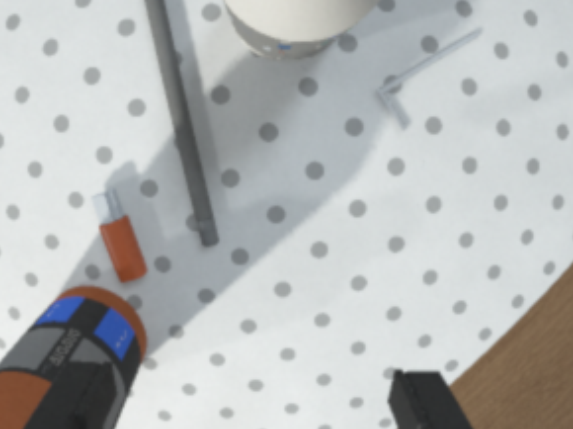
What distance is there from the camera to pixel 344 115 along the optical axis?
206mm

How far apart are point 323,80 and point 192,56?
6.2 centimetres

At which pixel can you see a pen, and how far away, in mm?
(178, 105), 192 mm

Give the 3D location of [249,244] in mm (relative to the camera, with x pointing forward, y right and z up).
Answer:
(220, -19, -15)

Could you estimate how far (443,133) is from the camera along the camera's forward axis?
210mm

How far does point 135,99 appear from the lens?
7.79 inches

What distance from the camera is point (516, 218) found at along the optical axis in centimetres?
22.3

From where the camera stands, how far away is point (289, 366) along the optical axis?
0.786 feet

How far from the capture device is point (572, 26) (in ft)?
0.642

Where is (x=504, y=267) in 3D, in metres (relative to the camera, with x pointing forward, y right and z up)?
(0.230, 0.127, -0.026)

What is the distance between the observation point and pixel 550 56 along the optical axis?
0.200 metres

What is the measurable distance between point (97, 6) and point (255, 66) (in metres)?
0.084

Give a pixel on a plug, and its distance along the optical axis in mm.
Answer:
(119, 236), 200 mm

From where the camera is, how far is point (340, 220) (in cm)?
21.9

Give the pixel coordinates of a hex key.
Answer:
(413, 72)
